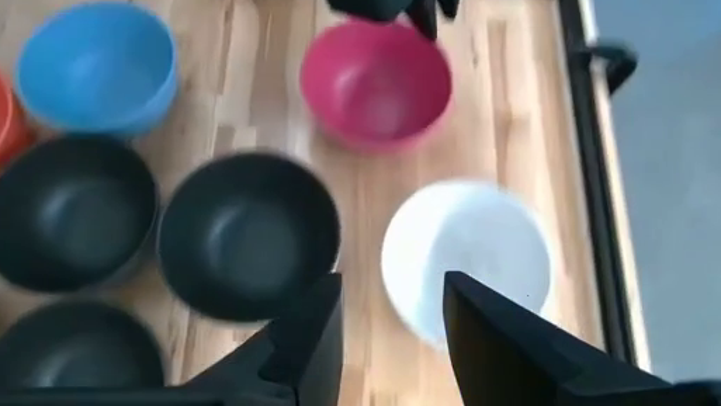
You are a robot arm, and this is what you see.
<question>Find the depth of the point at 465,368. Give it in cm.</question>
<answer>8.9cm from the camera.</answer>
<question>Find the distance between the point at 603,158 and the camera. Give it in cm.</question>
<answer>About 50.8cm.</answer>
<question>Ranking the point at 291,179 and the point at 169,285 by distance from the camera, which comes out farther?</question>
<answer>The point at 291,179, I'd say.</answer>
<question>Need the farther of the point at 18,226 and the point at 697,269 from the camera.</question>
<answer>The point at 697,269 is further away.</answer>
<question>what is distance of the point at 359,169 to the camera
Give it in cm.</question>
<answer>Looks like 49.3cm.</answer>
